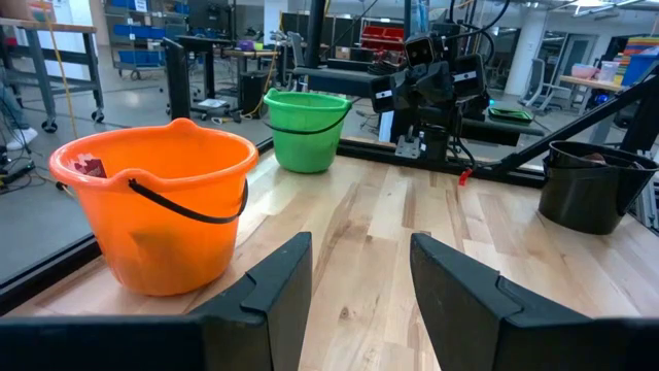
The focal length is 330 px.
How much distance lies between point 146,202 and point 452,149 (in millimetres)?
637

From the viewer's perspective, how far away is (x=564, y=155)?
509 mm

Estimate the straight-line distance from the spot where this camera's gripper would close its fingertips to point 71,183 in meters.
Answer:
0.236

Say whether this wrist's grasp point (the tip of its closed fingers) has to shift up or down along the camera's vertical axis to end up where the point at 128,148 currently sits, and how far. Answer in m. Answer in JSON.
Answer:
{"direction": "up", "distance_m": 0.062}

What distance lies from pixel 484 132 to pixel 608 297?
71.2 cm

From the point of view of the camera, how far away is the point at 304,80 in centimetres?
117.9

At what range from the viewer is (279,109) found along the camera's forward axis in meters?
0.580

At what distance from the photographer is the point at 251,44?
16.799 ft

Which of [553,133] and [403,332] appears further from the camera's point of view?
[553,133]

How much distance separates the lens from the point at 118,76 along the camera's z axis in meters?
5.609

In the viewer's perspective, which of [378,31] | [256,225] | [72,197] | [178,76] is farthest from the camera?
[378,31]

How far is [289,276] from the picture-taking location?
0.073 m

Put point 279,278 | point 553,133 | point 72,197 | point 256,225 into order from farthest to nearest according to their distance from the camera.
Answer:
1. point 72,197
2. point 553,133
3. point 256,225
4. point 279,278

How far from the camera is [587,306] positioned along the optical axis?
365mm

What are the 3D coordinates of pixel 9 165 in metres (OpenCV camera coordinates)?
(-2.367, -0.174, 2.424)

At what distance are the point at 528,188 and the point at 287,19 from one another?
5567 mm

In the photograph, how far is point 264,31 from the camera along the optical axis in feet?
17.942

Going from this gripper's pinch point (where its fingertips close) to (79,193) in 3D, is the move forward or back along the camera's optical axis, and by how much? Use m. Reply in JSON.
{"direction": "forward", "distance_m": 0.134}

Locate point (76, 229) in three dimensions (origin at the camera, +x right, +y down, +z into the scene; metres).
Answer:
(-1.448, 0.228, 1.869)

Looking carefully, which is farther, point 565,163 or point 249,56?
point 249,56

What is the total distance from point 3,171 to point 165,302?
293.7cm

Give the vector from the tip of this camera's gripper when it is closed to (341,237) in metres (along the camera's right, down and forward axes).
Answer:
(0.002, 0.046, 0.341)

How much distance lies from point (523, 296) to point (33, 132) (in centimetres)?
407.6

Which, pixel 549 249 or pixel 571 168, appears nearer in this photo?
pixel 549 249

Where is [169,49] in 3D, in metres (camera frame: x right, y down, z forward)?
(-1.403, -1.197, 2.848)

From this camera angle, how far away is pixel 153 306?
310mm

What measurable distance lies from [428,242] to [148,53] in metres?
6.478
